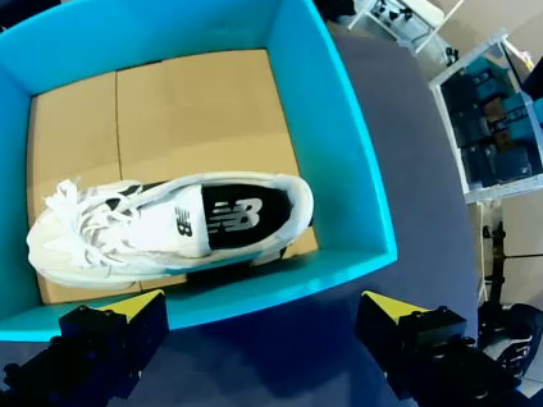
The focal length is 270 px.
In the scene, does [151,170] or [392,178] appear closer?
[151,170]

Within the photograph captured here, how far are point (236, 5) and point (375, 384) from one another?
0.535m

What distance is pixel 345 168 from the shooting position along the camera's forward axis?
228 millimetres

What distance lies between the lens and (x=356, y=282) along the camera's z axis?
327mm

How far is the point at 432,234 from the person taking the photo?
0.370 metres

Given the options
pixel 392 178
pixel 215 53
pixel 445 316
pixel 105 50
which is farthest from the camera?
pixel 392 178

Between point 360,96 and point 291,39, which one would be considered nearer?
point 291,39

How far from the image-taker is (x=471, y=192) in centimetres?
124.9

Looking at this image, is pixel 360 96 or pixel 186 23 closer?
pixel 186 23

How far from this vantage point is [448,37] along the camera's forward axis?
1536 mm

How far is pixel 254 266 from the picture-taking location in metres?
0.271

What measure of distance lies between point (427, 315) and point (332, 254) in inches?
7.07

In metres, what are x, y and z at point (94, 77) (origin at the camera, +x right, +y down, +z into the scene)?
(-0.237, -0.169, 0.276)

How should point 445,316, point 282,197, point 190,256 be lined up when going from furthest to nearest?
1. point 282,197
2. point 190,256
3. point 445,316

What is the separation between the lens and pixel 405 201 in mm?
365

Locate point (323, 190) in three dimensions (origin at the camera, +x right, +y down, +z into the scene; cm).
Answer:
(5.4, -1.4, 27.6)

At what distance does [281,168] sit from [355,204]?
0.400ft

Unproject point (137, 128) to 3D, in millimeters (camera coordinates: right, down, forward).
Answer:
(-159, -89, 285)

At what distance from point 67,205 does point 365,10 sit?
188.7 centimetres

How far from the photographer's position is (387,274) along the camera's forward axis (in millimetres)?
339

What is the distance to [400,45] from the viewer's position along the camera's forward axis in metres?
0.425

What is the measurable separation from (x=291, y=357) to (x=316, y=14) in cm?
37.9

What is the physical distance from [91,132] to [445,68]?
2.338m
